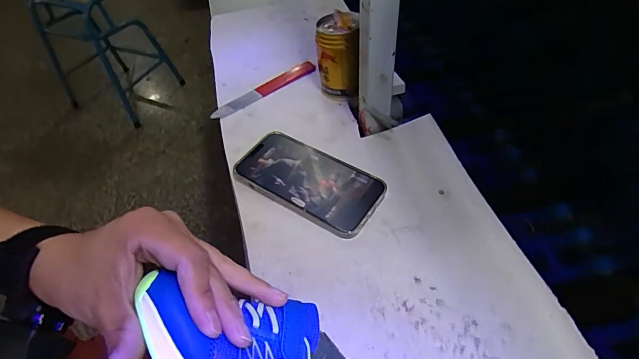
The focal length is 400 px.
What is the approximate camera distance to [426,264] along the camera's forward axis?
370mm

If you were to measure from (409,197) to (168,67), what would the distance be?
5.430ft

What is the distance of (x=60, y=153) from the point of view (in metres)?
1.630

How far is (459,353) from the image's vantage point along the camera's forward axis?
31.8 centimetres

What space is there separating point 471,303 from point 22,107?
1974 millimetres

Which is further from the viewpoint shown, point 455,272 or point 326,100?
point 326,100

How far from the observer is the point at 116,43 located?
6.128ft

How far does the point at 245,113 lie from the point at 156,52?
148.9 centimetres

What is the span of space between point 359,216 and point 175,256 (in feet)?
0.676

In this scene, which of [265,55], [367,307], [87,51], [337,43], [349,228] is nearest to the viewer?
[367,307]

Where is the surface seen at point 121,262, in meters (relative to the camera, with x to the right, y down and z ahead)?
(-0.121, 0.051, 0.240)

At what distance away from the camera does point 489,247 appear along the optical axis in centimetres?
38.0

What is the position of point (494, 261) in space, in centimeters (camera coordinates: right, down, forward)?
(16.3, 7.6, 37.0)

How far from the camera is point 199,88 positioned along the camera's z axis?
6.058ft

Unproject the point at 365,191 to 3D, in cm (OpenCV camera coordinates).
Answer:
(4.8, 1.3, 41.9)

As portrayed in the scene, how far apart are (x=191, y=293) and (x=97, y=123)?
5.525 ft

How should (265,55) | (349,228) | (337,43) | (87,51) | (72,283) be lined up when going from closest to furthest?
(72,283) < (349,228) < (337,43) < (265,55) < (87,51)

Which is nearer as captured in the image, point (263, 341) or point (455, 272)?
point (263, 341)

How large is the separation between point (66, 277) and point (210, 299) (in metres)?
0.096

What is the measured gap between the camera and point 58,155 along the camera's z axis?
162.6 centimetres

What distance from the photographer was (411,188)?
0.426 m

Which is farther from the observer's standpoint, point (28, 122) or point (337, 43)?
point (28, 122)

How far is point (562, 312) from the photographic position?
0.335 metres
